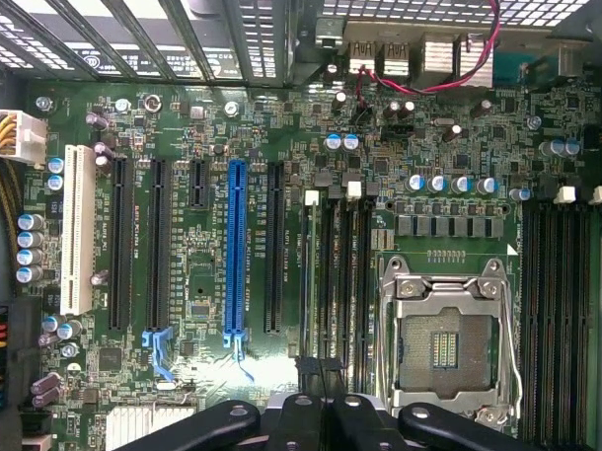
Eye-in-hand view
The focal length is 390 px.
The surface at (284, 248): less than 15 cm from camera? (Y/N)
N.
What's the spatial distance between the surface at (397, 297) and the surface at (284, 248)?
Around 6.7 cm.
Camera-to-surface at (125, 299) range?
Around 20.6 cm.
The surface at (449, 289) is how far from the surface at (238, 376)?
Around 12.4 cm.
